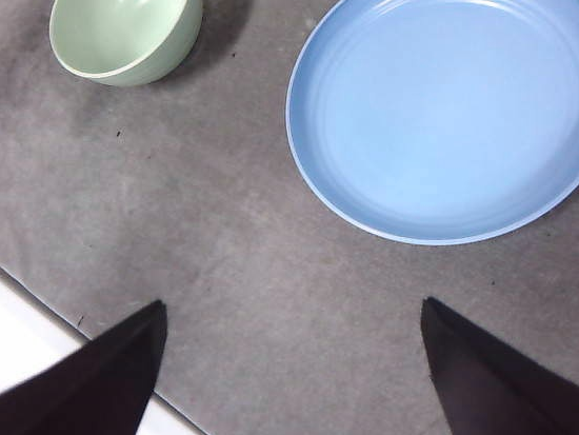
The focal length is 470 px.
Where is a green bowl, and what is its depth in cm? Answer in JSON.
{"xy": [124, 23], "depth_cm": 43.7}
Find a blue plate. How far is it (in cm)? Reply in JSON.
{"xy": [455, 89], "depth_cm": 32.3}
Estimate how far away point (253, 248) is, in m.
0.345
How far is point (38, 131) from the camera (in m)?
0.451
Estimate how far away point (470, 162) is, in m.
0.307
